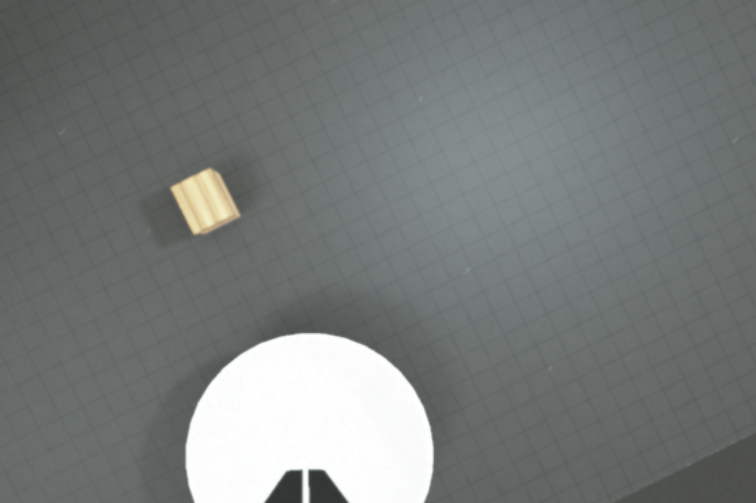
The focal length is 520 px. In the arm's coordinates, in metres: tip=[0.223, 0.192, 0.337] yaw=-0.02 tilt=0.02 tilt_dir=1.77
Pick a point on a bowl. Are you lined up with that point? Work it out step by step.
Bowl: pixel (310, 427)
Going straight down, the gripper lands at: (305, 313)
Gap right in the image ≈ 0.003 m
Gap up in the image ≈ -0.083 m
Image right, in the arm's axes = (cos(yaw), sin(yaw)) = (cos(-0.02), sin(-0.02)) = (1.000, -0.020)
Image up, in the arm's axes = (-sin(yaw), cos(yaw)) = (0.020, 1.000)
Move = gap right · image right + gap up · image up = 0.003 · (1.000, -0.020) + (-0.083) · (0.020, 1.000) = (0.001, -0.083) m
Target = tip + move = (0.223, 0.192) + (0.001, -0.083) = (0.224, 0.109) m
Distance to move = √(0.001² + (-0.083)²) = 0.083 m
Lined up (within 0.02 m)? 0.083 ≥ 0.02, so no
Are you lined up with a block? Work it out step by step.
Block: pixel (205, 201)
Going straight down, the gripper lands at: (305, 313)
Gap right in the image ≈ -0.065 m
Gap up in the image ≈ 0.082 m
Image right, in the arm's axes = (cos(yaw), sin(yaw)) = (cos(-0.02), sin(-0.02)) = (1.000, -0.020)
Image up, in the arm's axes = (-sin(yaw), cos(yaw)) = (0.020, 1.000)
Move = gap right · image right + gap up · image up = -0.065 · (1.000, -0.020) + 0.082 · (0.020, 1.000) = (-0.063, 0.083) m
Target = tip + move = (0.223, 0.192) + (-0.063, 0.083) = (0.160, 0.275) m
Distance to move = √((-0.063)² + 0.083²) = 0.104 m
Lined up (within 0.02 m)? 0.104 ≥ 0.02, so no
